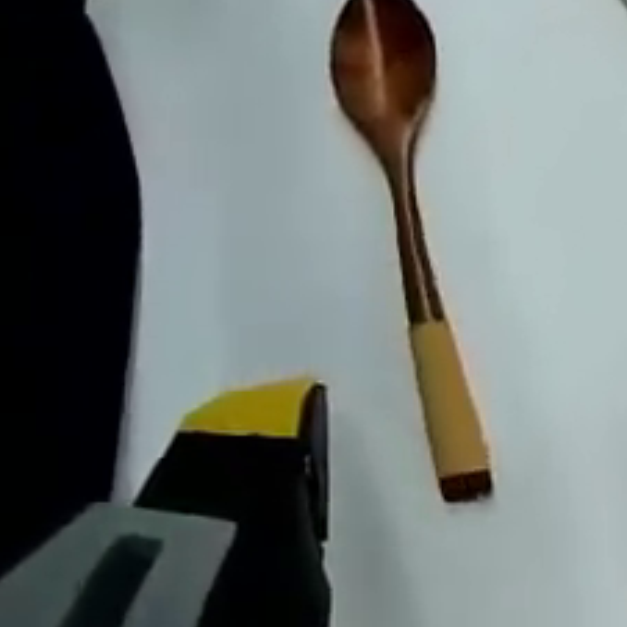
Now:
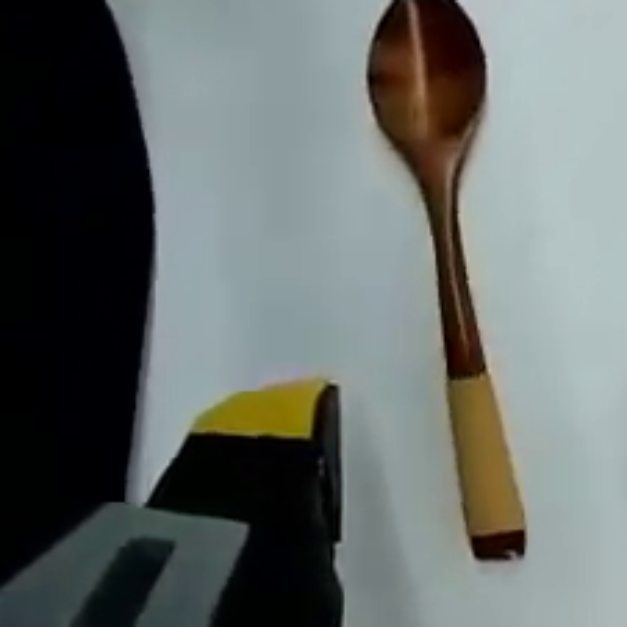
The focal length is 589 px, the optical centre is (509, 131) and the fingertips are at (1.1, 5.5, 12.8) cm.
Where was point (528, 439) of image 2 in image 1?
[493, 398]
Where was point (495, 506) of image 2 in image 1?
[458, 444]
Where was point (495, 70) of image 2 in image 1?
[443, 50]
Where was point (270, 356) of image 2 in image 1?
[255, 353]
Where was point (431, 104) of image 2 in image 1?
[388, 86]
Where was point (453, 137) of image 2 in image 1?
[408, 114]
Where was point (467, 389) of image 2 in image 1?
[426, 334]
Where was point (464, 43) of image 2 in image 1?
[415, 29]
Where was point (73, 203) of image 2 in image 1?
[65, 206]
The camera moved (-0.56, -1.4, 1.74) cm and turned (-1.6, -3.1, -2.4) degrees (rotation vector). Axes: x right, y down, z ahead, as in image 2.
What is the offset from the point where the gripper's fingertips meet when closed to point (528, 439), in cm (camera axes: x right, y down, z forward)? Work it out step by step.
In image 1: (493, 398)
Lens distortion: too large to triangulate
Estimated depth ≈ 15.1 cm
Right of the camera ≈ 0.5 cm
Down from the camera ≈ 8.8 cm
Offset = (right, down, depth) - fingertips = (0.5, 8.8, 15.1) - (1.1, 5.5, 12.8) = (-0.6, 3.3, 2.3) cm
If I closed now, would that point be between the fingertips? no
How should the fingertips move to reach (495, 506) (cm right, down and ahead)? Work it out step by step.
In image 1: (458, 444)
Lens distortion: too large to triangulate
Estimated depth ≈ 13.5 cm
Right of the camera ≈ -0.4 cm
Down from the camera ≈ 10.1 cm
Offset = (right, down, depth) - fingertips = (-0.4, 10.1, 13.5) - (1.1, 5.5, 12.8) = (-1.5, 4.6, 0.7) cm
If I closed now, would that point be between the fingertips? no
